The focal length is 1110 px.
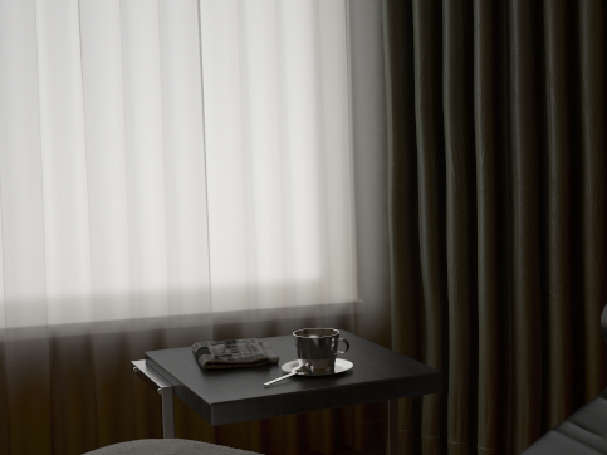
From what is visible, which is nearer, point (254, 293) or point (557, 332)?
point (557, 332)

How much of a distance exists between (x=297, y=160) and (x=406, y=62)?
43cm

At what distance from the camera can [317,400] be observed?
2.18 m

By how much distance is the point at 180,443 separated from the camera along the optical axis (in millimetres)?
1896

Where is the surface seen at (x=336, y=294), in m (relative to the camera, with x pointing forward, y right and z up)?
(3.32, 0.10, -0.20)

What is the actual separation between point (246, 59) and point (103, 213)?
59cm

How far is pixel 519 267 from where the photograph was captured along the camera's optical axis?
2.99m

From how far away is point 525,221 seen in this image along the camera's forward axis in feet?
9.72

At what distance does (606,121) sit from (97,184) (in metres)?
1.39

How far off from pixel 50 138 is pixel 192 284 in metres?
0.57

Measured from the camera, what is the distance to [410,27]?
10.4ft

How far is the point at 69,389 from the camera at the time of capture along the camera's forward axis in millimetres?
3153

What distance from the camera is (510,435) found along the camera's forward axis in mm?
3106

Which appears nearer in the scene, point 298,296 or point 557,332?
point 557,332

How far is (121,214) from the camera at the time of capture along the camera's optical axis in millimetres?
3147

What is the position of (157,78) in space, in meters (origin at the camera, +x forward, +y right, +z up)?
(3.13, -0.41, 0.42)

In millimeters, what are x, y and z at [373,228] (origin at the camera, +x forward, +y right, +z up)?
(3309, 211, -1)

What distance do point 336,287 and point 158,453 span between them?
1.53 metres

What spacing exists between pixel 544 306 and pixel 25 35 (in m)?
1.60

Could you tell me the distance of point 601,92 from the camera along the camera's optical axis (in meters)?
2.87
